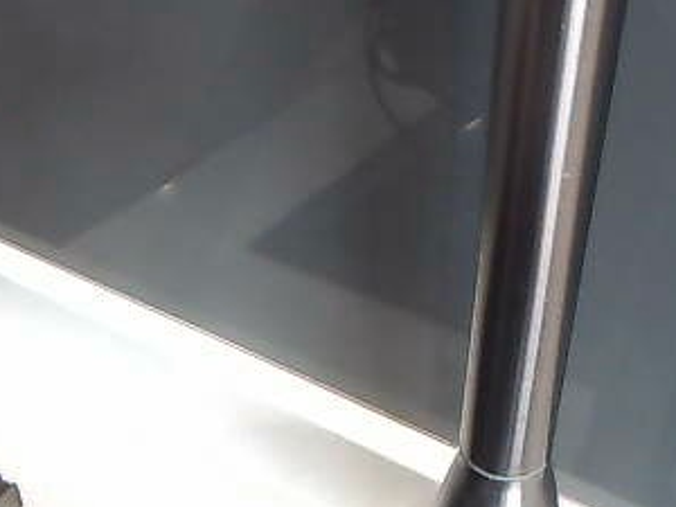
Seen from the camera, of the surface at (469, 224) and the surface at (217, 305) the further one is the surface at (217, 305).
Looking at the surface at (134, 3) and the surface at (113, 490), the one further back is the surface at (113, 490).
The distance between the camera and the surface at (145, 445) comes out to 47.1 centimeters.
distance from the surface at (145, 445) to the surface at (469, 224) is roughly 21.3 centimeters
